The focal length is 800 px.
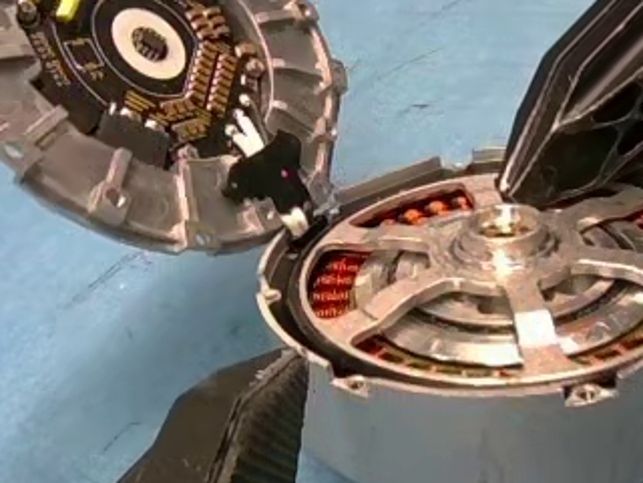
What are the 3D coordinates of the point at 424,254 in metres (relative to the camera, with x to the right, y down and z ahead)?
(0.021, 0.003, 0.155)

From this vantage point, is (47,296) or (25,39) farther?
(47,296)

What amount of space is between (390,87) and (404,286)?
0.153 meters

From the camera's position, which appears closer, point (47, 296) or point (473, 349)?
point (473, 349)

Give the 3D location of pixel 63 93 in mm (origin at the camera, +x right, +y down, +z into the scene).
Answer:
(-43, -25, 145)

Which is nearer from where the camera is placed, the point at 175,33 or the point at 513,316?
the point at 513,316

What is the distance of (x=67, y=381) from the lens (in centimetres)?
20.0

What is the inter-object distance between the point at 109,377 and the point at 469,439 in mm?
108

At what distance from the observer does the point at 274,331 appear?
0.143m

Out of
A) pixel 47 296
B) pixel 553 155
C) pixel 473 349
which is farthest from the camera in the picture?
pixel 47 296

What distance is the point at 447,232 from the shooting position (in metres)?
0.155

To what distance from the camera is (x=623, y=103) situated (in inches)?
5.72

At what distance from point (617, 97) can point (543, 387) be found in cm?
6.3

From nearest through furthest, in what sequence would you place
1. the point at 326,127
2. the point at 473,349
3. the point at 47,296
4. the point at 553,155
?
the point at 473,349, the point at 553,155, the point at 326,127, the point at 47,296

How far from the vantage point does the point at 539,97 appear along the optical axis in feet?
0.507

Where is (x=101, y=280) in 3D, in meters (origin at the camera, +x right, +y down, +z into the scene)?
(-0.060, 0.012, 0.230)

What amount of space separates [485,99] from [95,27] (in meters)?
0.145

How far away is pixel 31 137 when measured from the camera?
5.28 inches

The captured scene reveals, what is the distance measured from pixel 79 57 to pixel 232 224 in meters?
0.039

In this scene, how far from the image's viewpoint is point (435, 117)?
0.260 meters

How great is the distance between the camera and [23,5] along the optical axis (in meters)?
0.144

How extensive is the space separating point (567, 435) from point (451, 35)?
8.80 inches

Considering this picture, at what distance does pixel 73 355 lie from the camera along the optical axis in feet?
0.680
